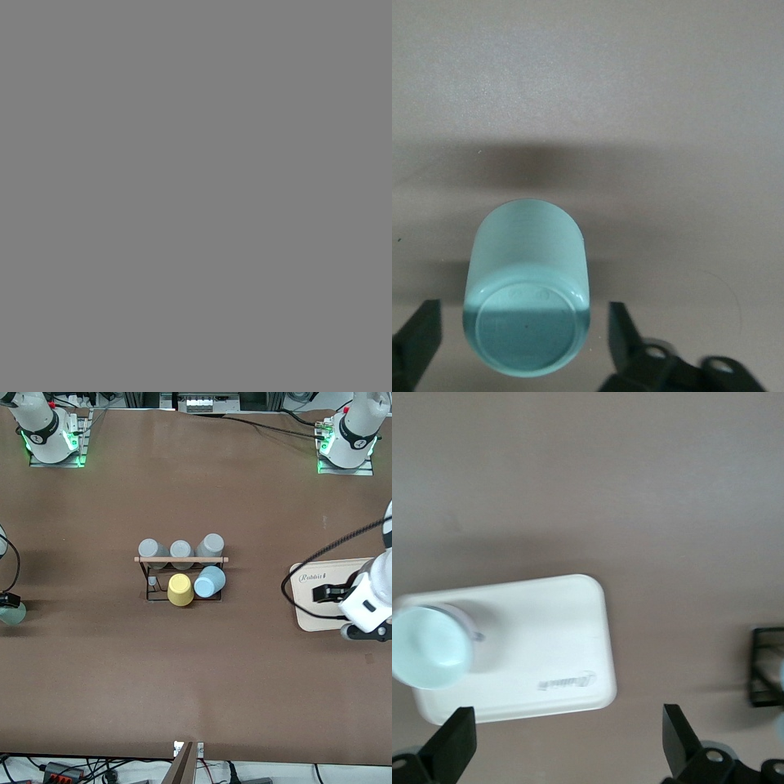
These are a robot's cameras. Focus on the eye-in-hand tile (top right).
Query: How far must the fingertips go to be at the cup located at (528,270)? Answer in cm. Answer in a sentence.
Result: Distance from the claw tips to the cup located at (528,270) is estimated at 4.4 cm.
